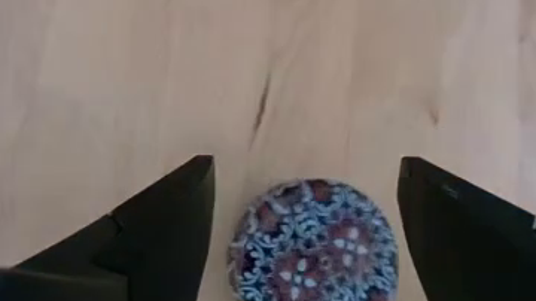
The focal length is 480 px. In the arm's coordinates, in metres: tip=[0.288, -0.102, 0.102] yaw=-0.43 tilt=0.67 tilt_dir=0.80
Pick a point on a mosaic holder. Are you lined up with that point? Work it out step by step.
Mosaic holder: at (314, 265)
Spot straight below the gripper: (220, 203)
Gap right in the image: about 0.029 m
Gap up in the image: about -0.024 m
Image right, in the arm's axes = (cos(yaw), sin(yaw)) = (cos(-0.43), sin(-0.43)) = (0.909, -0.417)
Image up, in the arm's axes = (-sin(yaw), cos(yaw)) = (0.417, 0.909)
Move = gap right * image right + gap up * image up = 0.029 * (0.909, -0.417) + (-0.024) * (0.417, 0.909) = (0.016, -0.034) m
Goal = tip + move = (0.288, -0.102) + (0.016, -0.034) = (0.304, -0.136) m
Length of the move = sqrt(0.016^2 + (-0.034)^2) = 0.038 m
Lined up (within 0.02 m)? 0.038 >= 0.02, so no
